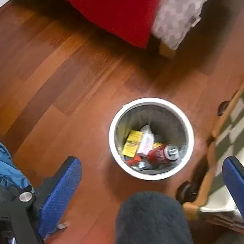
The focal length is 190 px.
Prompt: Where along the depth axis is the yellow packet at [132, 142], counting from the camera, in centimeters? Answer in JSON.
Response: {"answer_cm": 68.0}

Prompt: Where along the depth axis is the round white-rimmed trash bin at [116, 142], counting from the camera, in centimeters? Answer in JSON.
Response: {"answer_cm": 53.4}

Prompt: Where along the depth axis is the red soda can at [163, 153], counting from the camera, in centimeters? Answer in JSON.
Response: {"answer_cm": 56.2}

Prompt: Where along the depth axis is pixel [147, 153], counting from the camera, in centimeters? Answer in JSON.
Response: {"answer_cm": 66.2}

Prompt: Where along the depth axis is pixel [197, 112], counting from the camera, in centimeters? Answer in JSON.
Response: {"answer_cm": 84.3}

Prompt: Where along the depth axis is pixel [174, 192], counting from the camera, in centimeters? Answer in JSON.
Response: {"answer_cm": 71.6}

